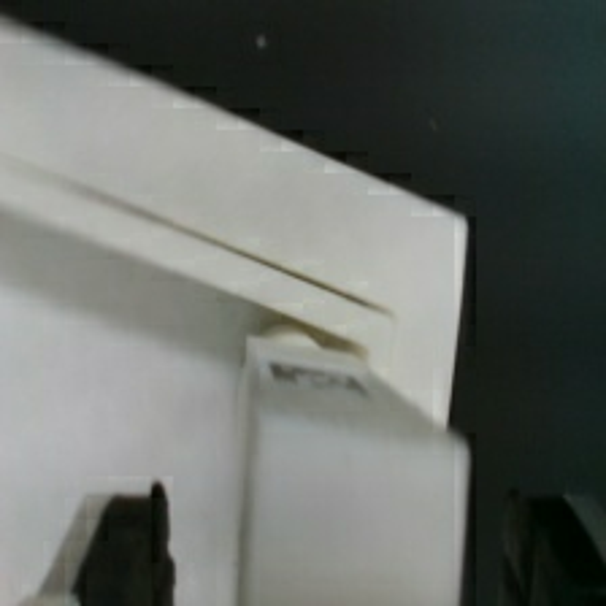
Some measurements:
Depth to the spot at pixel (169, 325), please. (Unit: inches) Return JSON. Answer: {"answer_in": 5.5}
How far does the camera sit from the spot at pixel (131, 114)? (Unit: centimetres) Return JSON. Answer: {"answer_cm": 11.2}
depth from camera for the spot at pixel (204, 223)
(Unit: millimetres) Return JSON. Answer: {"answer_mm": 115}
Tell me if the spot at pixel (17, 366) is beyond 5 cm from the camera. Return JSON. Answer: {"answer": true}
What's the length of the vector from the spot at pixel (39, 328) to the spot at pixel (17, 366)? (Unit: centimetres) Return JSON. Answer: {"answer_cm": 0.9}
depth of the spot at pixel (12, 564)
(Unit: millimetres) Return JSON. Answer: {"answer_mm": 132}
